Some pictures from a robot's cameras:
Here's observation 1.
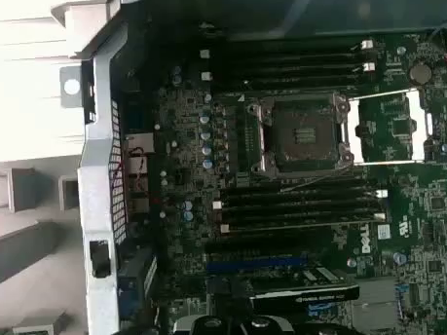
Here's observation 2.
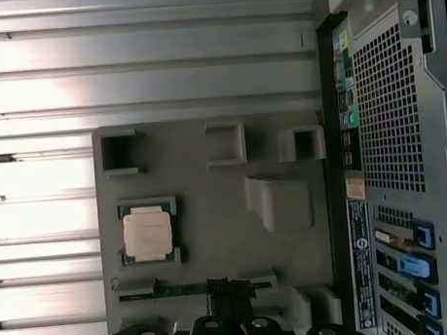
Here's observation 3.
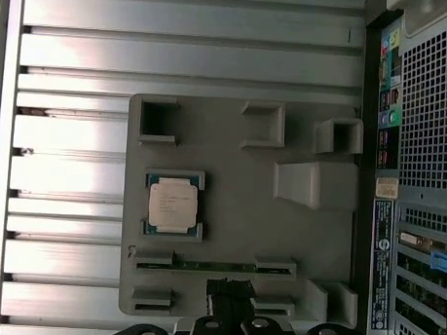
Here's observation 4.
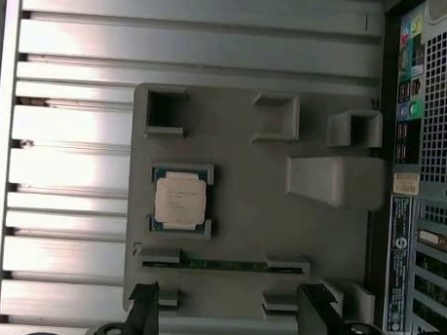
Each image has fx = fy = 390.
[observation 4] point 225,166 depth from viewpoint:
346 mm
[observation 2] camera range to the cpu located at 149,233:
348 mm
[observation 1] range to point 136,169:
327 mm
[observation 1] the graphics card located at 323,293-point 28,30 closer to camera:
The graphics card located at 323,293
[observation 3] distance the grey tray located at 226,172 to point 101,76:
152 mm
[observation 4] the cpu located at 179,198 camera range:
330 mm
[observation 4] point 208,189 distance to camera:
346 mm
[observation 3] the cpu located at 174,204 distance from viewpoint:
347 mm
